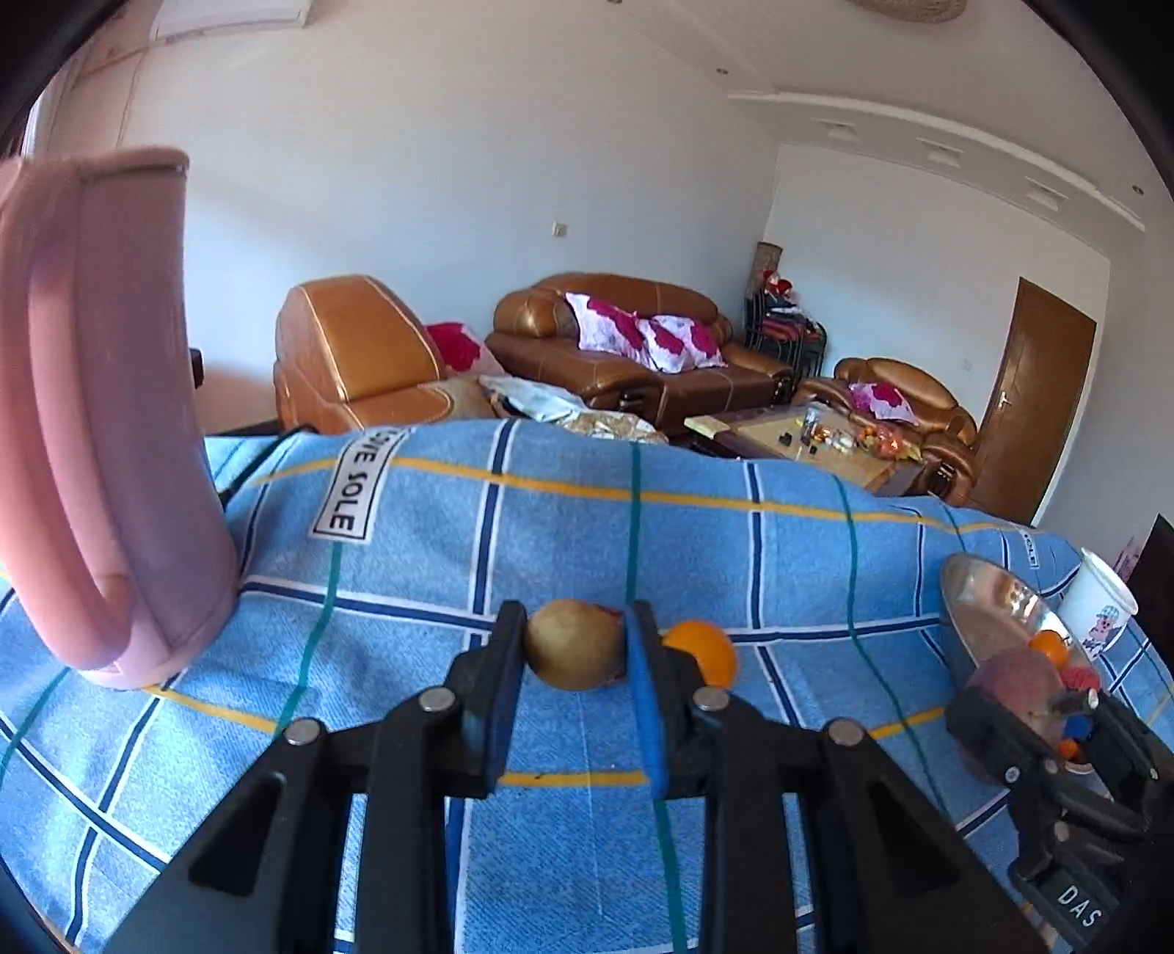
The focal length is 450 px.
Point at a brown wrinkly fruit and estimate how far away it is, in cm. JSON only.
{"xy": [572, 643], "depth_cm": 10.5}
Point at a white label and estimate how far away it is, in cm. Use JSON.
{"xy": [356, 485], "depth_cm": 22.3}
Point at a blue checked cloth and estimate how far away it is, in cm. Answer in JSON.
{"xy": [491, 511], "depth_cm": 23.2}
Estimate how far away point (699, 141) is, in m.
2.623
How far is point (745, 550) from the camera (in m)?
0.250
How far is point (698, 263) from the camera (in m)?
3.253
